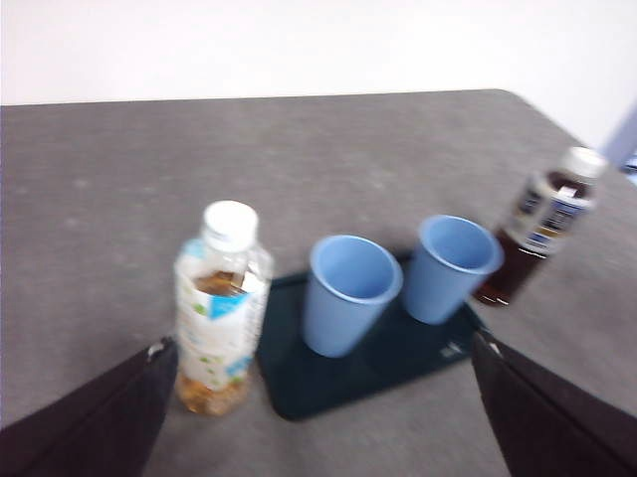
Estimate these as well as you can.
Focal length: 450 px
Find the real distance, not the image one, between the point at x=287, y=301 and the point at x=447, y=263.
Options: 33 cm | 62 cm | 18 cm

18 cm

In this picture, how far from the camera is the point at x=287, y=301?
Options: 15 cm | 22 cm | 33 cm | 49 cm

49 cm

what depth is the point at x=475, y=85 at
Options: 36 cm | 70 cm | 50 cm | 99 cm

99 cm

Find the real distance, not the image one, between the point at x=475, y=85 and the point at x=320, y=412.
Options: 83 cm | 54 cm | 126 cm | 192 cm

83 cm

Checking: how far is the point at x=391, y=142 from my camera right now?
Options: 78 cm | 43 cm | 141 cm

78 cm

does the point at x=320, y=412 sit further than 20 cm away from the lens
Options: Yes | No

Yes

